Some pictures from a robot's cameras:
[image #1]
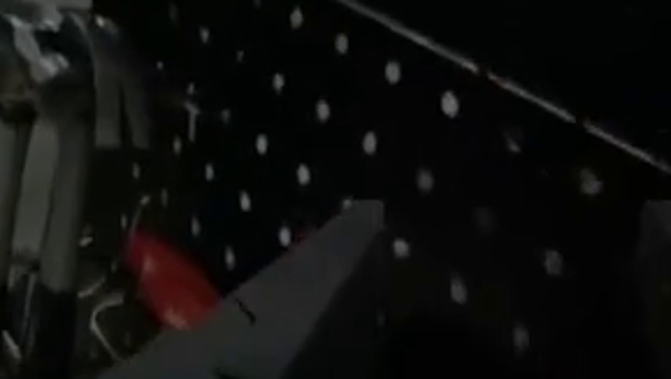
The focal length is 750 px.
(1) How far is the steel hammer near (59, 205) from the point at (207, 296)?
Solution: 99 mm
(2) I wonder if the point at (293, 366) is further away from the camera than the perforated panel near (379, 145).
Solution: No
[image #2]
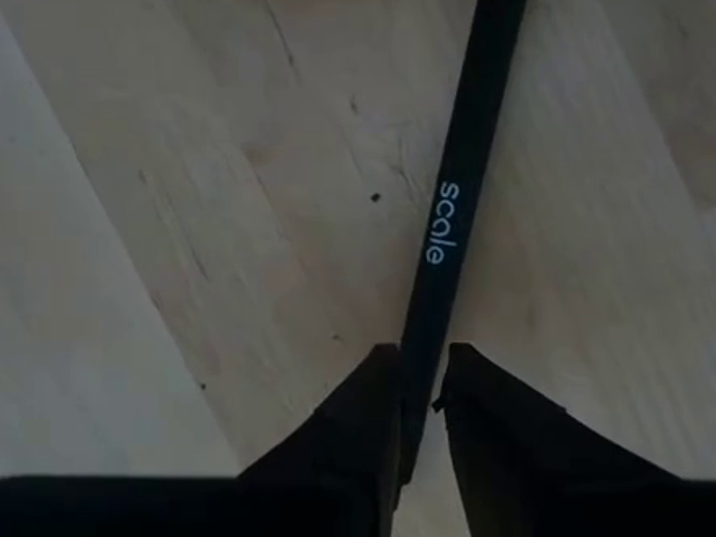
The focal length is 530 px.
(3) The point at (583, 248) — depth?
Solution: 113 mm
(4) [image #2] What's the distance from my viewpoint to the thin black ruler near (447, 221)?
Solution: 108 mm
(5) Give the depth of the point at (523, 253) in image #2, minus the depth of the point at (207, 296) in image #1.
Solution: -252 mm
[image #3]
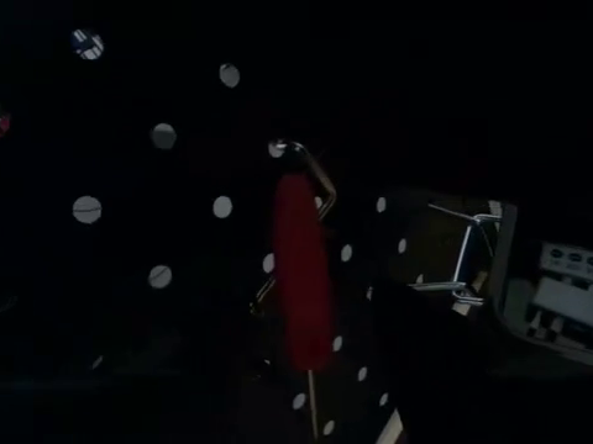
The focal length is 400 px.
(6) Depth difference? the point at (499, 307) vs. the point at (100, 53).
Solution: 88 mm
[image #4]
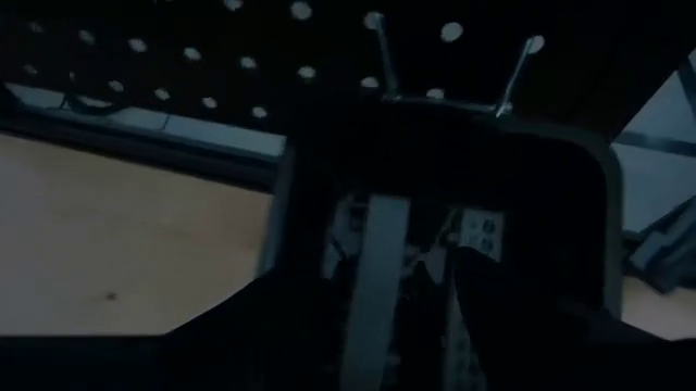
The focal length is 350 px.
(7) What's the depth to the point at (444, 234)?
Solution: 143 mm
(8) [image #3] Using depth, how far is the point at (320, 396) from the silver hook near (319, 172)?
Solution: 112 mm
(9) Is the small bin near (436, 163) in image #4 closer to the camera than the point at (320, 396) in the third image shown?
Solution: Yes
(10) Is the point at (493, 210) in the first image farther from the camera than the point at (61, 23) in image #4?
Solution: Yes
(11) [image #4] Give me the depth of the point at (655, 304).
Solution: 197 mm
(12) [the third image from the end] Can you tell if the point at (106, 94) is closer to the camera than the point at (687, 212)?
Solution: No
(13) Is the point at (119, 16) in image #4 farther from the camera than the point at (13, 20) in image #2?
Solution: Yes
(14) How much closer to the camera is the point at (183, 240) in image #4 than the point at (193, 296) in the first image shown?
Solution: 139 mm
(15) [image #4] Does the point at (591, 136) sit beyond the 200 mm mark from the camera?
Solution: No
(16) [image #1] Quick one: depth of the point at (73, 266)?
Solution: 423 mm
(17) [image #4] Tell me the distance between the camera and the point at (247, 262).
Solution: 216 mm
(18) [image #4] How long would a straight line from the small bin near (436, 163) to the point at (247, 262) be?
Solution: 139 mm
